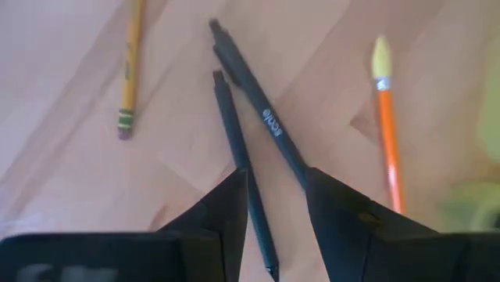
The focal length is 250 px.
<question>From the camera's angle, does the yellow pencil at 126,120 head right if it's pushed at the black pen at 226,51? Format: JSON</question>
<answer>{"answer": "yes"}</answer>
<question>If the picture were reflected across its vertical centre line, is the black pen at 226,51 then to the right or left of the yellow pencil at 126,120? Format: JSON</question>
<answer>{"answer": "left"}</answer>
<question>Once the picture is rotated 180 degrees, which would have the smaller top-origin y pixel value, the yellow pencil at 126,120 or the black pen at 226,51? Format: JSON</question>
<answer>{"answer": "the yellow pencil"}</answer>
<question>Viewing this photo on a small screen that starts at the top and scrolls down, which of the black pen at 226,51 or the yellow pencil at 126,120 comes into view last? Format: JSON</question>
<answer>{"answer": "the yellow pencil"}</answer>
